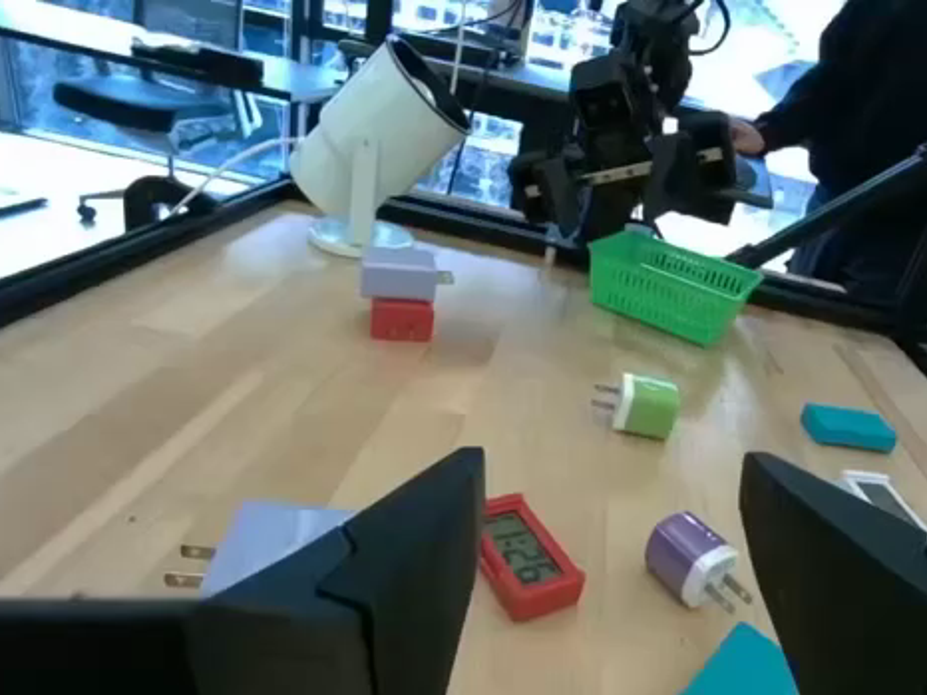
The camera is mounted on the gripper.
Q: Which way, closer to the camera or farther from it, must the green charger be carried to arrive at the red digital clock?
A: closer
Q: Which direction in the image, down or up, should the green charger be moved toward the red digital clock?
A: down
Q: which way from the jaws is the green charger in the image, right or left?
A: right
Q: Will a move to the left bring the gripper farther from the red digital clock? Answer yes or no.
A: no
